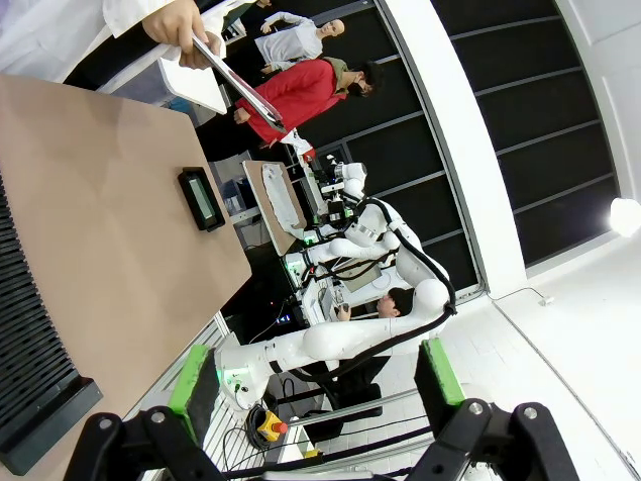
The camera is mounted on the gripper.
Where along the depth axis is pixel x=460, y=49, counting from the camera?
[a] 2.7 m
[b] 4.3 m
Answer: [b] 4.3 m
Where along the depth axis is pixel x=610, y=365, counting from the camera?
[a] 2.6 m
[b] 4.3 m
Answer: [a] 2.6 m
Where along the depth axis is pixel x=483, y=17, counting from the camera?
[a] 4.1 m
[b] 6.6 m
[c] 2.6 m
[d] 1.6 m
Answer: [a] 4.1 m
